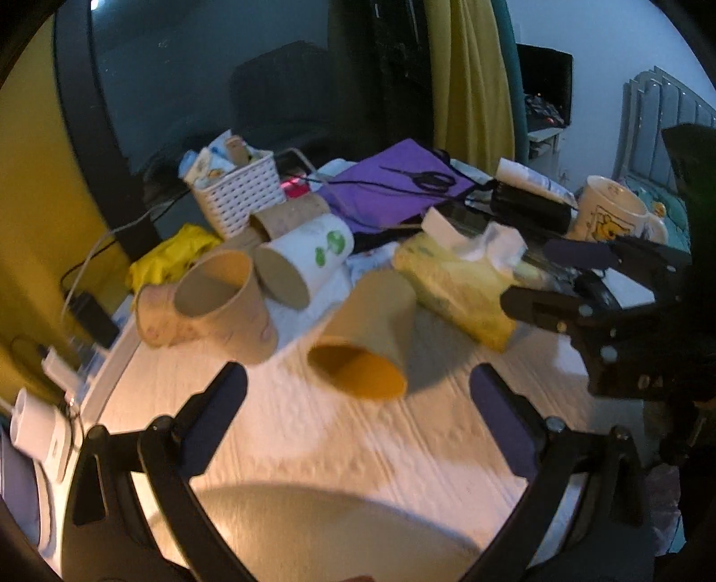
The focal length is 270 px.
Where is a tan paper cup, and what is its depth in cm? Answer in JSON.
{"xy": [344, 356], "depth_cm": 19.8}
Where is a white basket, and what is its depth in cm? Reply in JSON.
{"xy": [252, 189], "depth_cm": 29.4}
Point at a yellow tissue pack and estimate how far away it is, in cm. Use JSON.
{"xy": [463, 292], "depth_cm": 19.6}
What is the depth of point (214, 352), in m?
0.24
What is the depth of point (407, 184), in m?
0.34
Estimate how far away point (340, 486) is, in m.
0.15
